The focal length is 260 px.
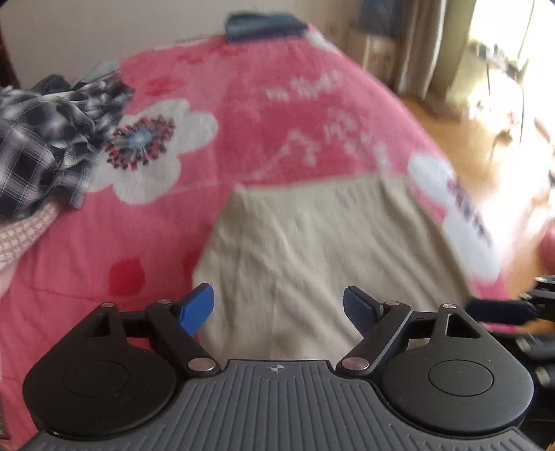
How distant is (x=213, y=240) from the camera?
0.188 m

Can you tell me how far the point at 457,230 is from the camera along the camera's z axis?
0.824 feet

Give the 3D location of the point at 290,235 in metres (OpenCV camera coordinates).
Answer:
(0.011, 0.007, 0.189)

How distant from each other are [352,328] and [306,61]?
20.74 inches

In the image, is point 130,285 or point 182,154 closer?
point 130,285

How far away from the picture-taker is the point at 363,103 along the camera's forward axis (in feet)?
1.230

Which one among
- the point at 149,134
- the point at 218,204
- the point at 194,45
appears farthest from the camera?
the point at 194,45

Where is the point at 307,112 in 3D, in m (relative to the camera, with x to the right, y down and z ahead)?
(0.048, -0.170, 0.361)

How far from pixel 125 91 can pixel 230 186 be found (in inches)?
15.04

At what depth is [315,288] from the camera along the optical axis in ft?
0.581

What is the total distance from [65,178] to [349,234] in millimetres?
350

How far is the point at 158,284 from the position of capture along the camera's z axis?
0.761 feet

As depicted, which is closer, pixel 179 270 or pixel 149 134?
pixel 179 270

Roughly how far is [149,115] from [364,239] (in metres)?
0.401

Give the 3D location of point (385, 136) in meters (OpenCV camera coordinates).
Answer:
(0.157, -0.127, 0.331)

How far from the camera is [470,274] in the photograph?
0.729ft

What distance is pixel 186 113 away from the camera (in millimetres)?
378

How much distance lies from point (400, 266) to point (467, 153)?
4.409 feet

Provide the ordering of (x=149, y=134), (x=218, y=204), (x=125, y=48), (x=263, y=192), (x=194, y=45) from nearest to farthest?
(x=263, y=192), (x=218, y=204), (x=149, y=134), (x=194, y=45), (x=125, y=48)

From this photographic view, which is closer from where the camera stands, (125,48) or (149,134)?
(149,134)

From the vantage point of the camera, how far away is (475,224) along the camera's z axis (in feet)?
0.853

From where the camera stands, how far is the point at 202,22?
3.648ft

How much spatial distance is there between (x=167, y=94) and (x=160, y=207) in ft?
0.921
